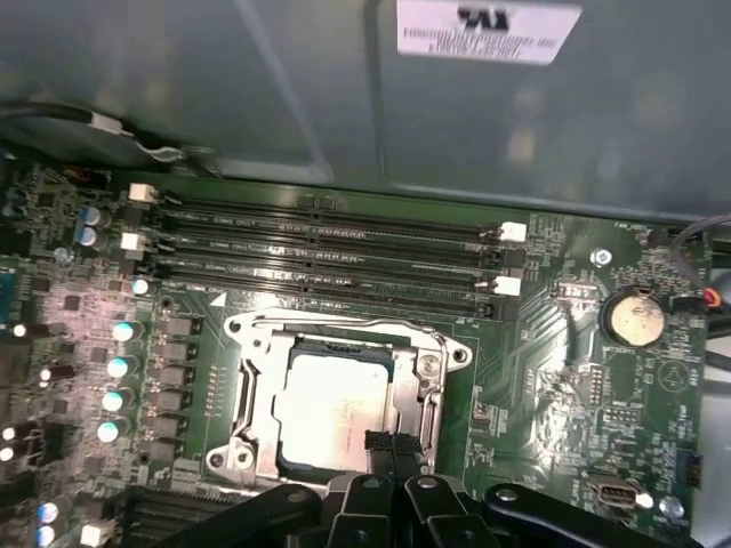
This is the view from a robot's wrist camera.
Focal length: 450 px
> To back away from the round coin battery at (631, 319), should the gripper move toward the left or right side of the image?
left
> A vertical line starts at the photo's centre and slides sideways. To cross the round coin battery at (631, 319) before reaching a side edge, which way should it slide, left or right?
right
> Cutting away the image from the bottom up, is the round coin battery at (631, 319) gone before the cpu?
no
> If you spun the picture half a turn, which of the round coin battery at (631, 319) or the cpu would sit higher in the frame?
the cpu
